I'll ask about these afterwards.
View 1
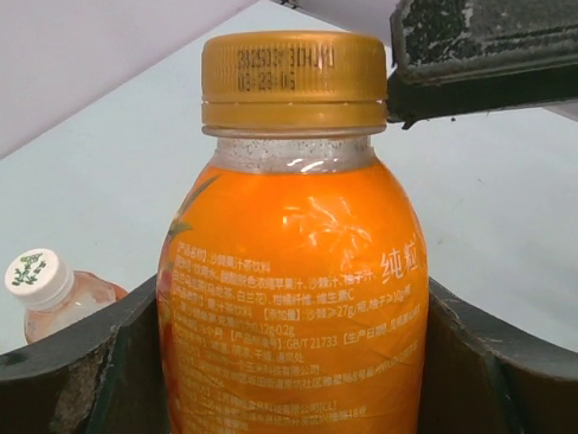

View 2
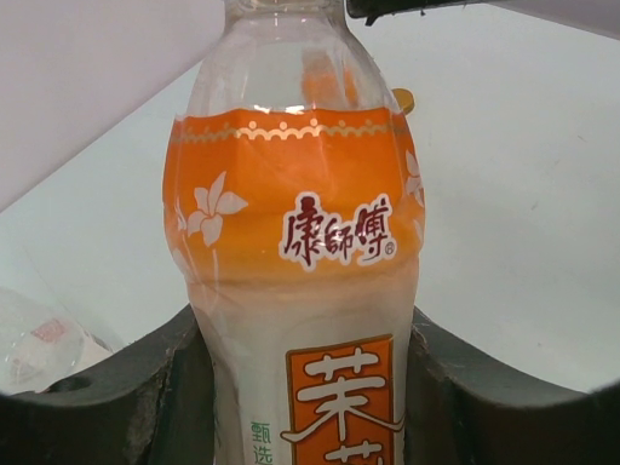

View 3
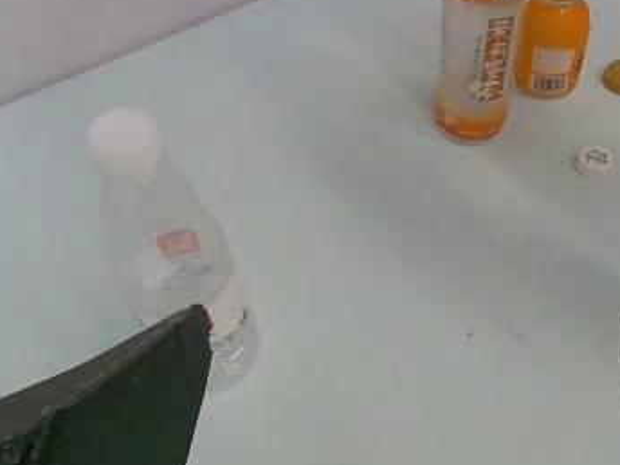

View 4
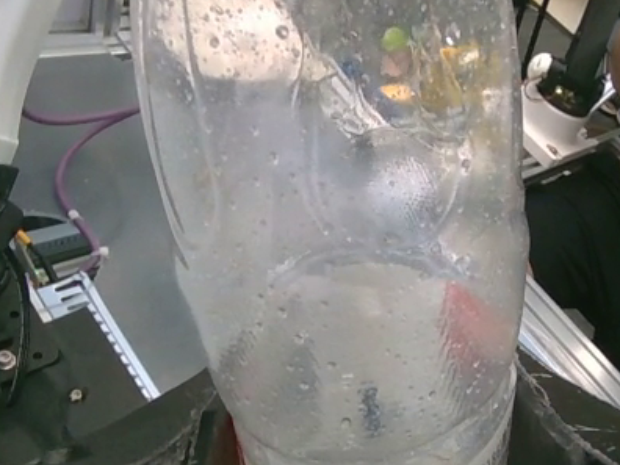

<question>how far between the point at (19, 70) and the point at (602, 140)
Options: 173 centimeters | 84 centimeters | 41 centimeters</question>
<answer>84 centimeters</answer>
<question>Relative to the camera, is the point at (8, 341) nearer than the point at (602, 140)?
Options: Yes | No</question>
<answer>Yes</answer>
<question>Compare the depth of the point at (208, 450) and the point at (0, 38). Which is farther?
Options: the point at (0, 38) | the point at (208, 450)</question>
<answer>the point at (0, 38)</answer>
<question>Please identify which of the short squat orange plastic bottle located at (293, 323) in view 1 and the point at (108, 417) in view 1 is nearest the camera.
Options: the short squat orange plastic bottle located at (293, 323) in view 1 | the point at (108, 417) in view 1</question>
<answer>the point at (108, 417) in view 1</answer>
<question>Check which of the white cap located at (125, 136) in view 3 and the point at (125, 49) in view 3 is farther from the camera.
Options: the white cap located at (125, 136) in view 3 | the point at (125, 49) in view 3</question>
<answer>the point at (125, 49) in view 3</answer>
